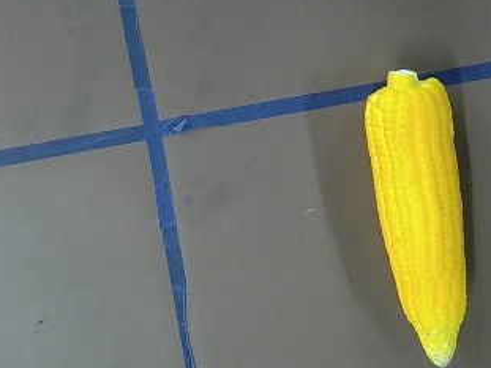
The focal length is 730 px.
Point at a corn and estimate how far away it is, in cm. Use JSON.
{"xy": [409, 127], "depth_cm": 42.3}
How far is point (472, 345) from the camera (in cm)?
50.2
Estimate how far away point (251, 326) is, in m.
0.491
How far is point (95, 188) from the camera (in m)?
0.467
